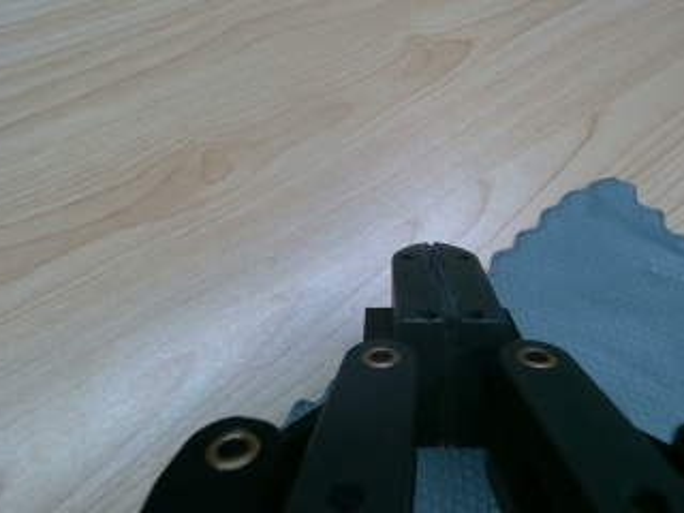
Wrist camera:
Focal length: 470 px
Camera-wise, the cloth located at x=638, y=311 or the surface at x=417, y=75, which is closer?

the cloth located at x=638, y=311

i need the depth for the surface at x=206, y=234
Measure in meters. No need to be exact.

0.16 meters

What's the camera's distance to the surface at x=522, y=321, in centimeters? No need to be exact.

14 centimeters

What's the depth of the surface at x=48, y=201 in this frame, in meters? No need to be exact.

0.16 meters

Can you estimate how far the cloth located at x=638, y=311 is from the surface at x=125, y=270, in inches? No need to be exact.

7 inches

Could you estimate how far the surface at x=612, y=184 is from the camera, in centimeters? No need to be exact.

17 centimeters

